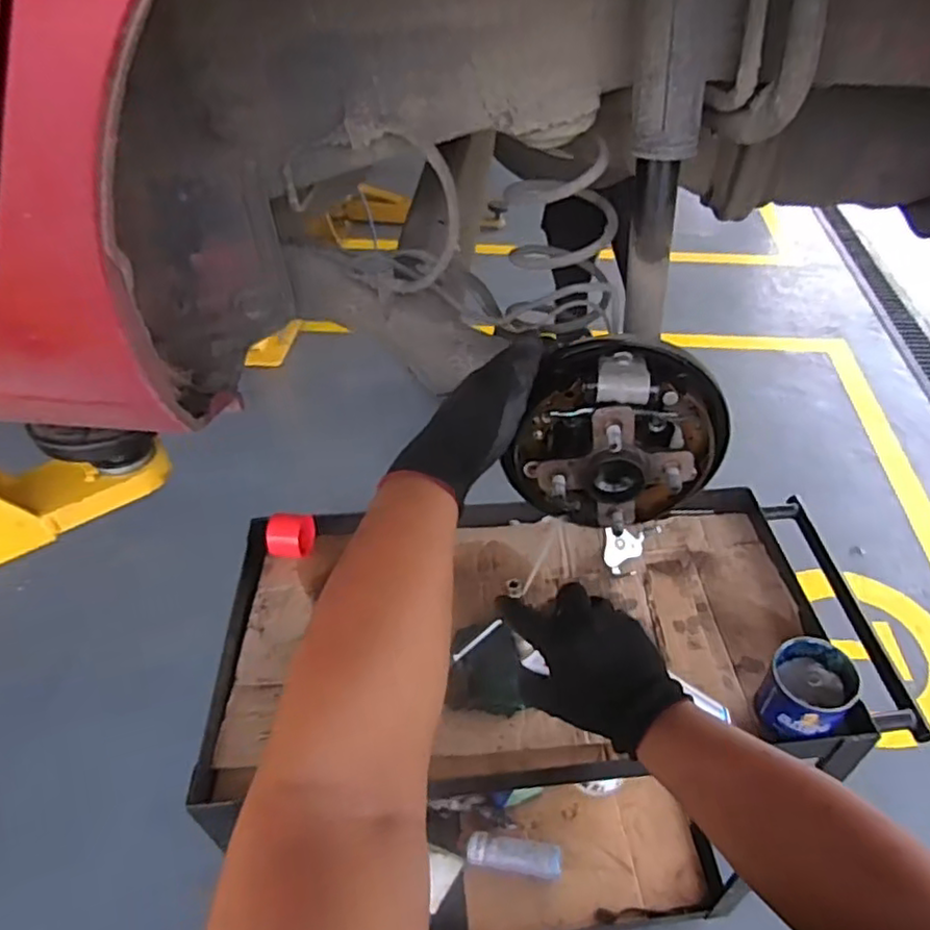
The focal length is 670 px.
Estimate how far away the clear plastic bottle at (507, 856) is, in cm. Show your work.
Edges: (465, 845), (562, 864)
True span ≈ 21.1 cm
Span in the image = √((562 − 465)² + (864 − 845)²) = 99 px
Depth = focal length × true span ÷ span in the image = 670 × 21.1 ÷ 99 = 142.8 cm
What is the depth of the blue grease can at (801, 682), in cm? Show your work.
Edges: (755, 694), (860, 694)
True span ≈ 13.0 cm
Span in the image = 860 − 755 = 105 px
Depth = focal length × true span ÷ span in the image = 670 × 13.0 ÷ 105 = 83.0 cm
